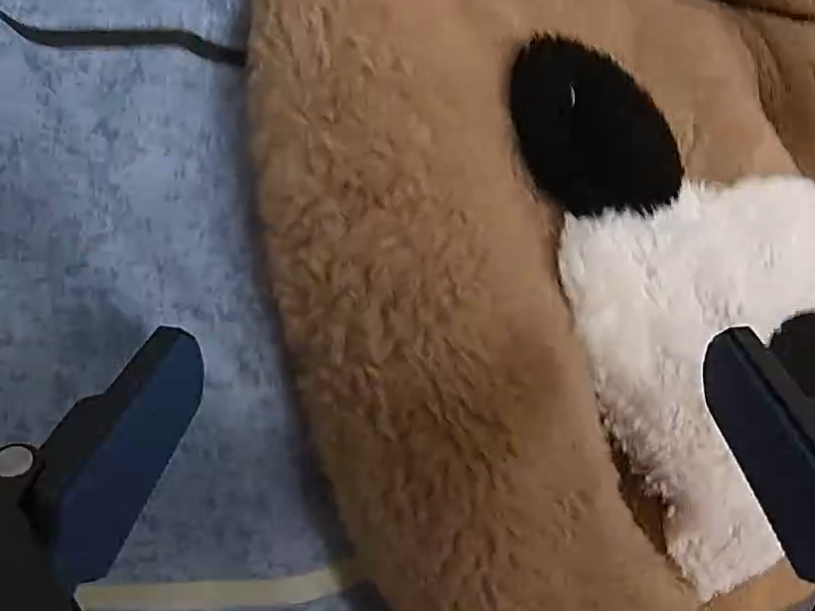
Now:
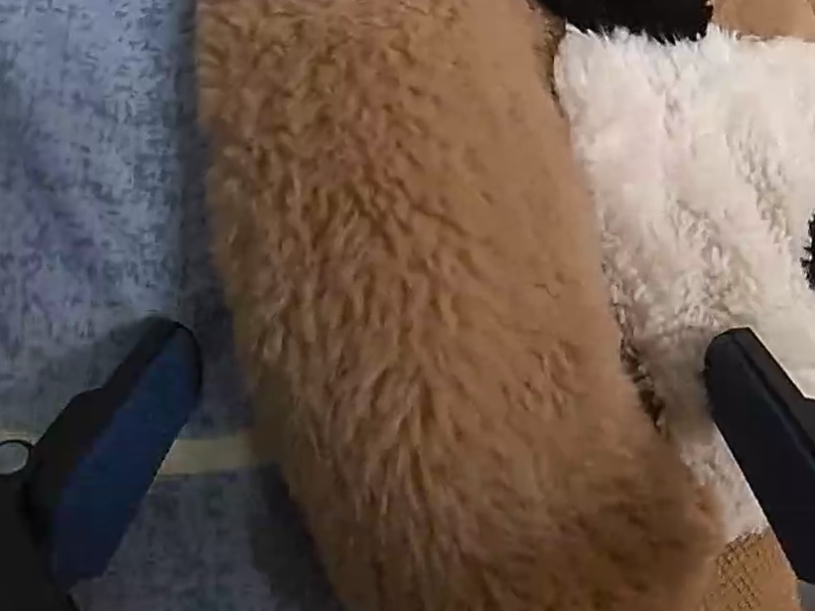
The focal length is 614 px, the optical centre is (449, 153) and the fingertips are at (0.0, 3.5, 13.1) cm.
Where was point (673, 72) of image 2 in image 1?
[652, 241]
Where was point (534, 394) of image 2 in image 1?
[560, 529]
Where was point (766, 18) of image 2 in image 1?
[731, 156]
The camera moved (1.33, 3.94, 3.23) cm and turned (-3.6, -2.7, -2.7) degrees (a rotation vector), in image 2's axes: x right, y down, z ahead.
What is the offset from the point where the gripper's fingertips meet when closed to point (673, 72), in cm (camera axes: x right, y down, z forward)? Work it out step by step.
In image 1: (652, 241)
Lens distortion: too large to triangulate
Depth: about 14.3 cm
Right of the camera: about 5.5 cm
Down from the camera: about -2.0 cm
Offset = (right, down, depth) - fingertips = (5.5, -2.0, 14.3) - (0.0, 3.5, 13.1) = (5.5, -5.5, 1.2) cm
Between the fingers? no
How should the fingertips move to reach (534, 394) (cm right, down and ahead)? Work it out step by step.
In image 1: (560, 529)
Lens distortion: too large to triangulate
Depth: about 8.4 cm
Right of the camera: about 1.2 cm
Down from the camera: about 3.5 cm
Offset = (right, down, depth) - fingertips = (1.2, 3.5, 8.4) - (0.0, 3.5, 13.1) = (1.2, 0.0, -4.7) cm
Between the fingers? maybe
